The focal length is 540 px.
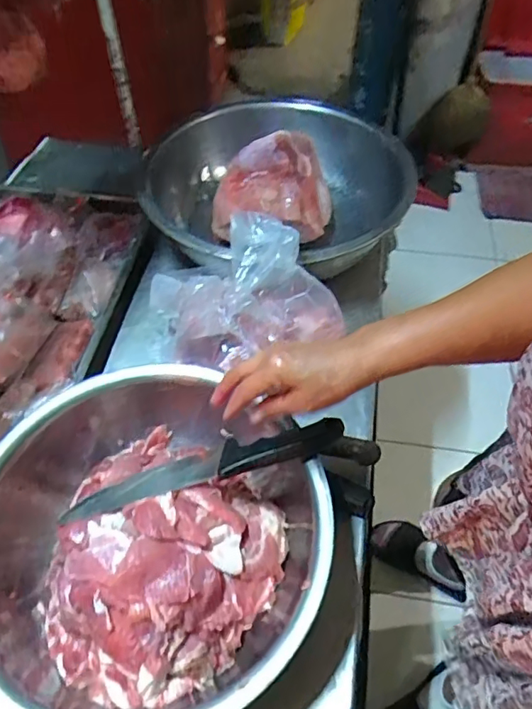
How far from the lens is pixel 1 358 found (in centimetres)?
74.9

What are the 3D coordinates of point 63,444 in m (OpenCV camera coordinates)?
(-0.272, 0.120, 0.722)

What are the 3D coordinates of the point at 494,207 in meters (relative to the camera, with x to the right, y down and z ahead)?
(0.868, -0.558, 2.040)

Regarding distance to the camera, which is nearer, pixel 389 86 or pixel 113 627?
pixel 113 627

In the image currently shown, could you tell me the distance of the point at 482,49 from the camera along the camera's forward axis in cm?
199.8

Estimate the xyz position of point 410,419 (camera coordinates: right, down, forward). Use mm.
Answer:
(374, 168, 1395)

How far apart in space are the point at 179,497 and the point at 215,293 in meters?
0.246

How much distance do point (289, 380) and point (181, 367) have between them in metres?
0.220

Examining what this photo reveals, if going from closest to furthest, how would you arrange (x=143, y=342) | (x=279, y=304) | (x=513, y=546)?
(x=513, y=546) < (x=279, y=304) < (x=143, y=342)

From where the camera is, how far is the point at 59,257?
85.1 cm

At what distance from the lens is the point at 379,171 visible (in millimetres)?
977

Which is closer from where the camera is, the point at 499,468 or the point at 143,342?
the point at 499,468

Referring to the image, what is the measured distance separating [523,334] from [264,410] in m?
0.239

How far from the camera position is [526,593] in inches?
16.88

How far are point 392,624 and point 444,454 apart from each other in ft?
1.446

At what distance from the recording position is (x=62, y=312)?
811 millimetres

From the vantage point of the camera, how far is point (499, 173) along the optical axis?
2.111 meters

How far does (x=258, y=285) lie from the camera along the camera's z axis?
71.0 centimetres

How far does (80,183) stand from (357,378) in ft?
2.940

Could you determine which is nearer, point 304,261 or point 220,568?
point 220,568

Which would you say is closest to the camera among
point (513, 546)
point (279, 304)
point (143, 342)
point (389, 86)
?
point (513, 546)

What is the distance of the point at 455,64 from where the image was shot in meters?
1.909

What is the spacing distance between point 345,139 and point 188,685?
90.5 centimetres
